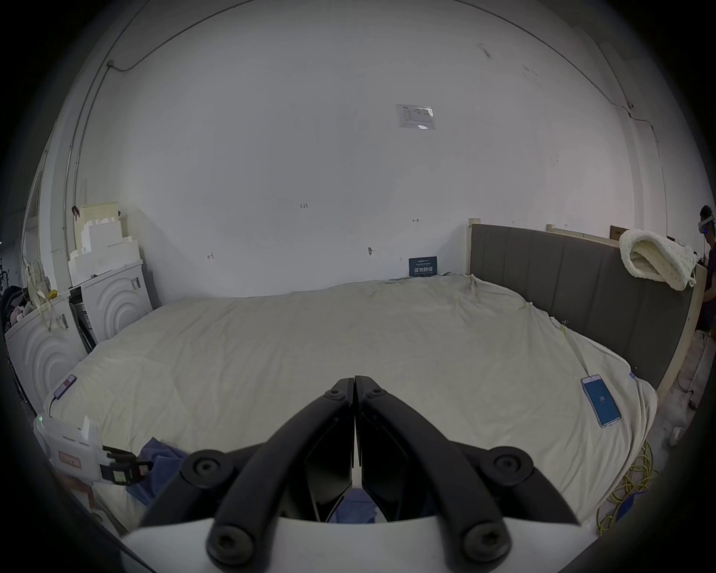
Compute the norm of the vector from the surface at (x=436, y=258) to the surface at (x=184, y=259). Use inches.
=> 63.2
What's the as-the-crow-flies distance from the surface at (x=433, y=311) to the surface at (x=400, y=141) (inches)?
=> 36.6
distance camera the surface at (x=436, y=258)
Use inches.
=> 47.2
how far away is the surface at (x=454, y=131) from the camera in this shot
Use inches.
=> 38.2
